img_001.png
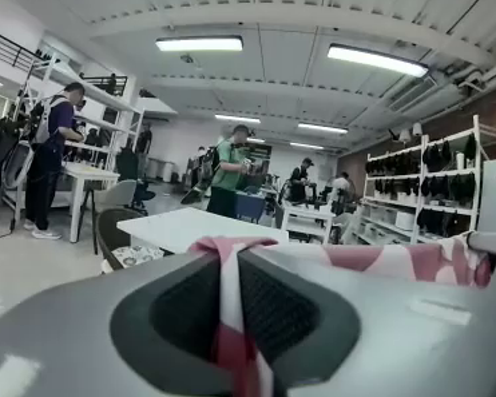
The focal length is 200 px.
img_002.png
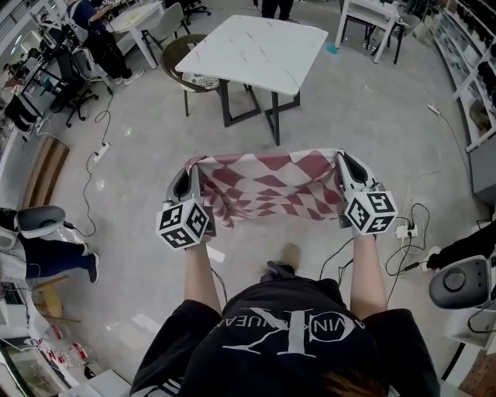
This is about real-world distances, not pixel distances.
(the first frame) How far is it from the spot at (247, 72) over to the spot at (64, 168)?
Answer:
Estimated: 3.27 m.
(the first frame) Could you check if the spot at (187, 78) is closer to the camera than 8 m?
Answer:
yes
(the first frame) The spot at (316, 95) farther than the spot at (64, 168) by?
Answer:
1.88 m behind.
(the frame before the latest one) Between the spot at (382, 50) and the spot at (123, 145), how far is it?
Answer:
4.74 m or so.
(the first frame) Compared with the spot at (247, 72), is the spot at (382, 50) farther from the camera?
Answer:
no
